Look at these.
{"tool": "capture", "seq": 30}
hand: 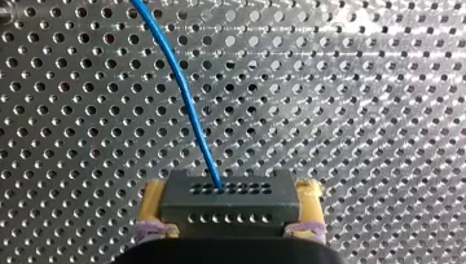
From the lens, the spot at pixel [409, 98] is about 34.4 centimeters away.
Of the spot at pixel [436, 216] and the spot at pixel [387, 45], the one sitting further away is the spot at pixel [436, 216].
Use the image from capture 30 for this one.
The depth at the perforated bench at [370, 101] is 34.2 centimeters.
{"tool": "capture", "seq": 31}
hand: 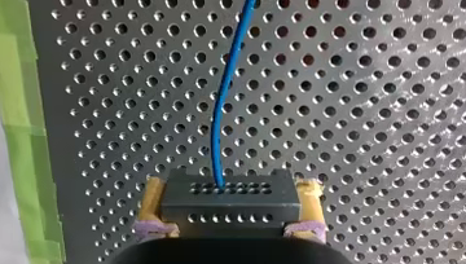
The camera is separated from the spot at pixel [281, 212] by 10.5 centimeters.
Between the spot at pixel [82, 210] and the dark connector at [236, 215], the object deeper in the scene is the spot at pixel [82, 210].
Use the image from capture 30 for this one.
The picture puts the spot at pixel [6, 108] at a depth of 31.8 centimeters.
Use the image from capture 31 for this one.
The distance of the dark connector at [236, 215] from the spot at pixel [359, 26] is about 22.4 centimeters.
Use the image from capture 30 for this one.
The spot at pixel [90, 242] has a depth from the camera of 36.4 centimeters.
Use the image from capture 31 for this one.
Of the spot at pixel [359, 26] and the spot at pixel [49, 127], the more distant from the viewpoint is the spot at pixel [49, 127].
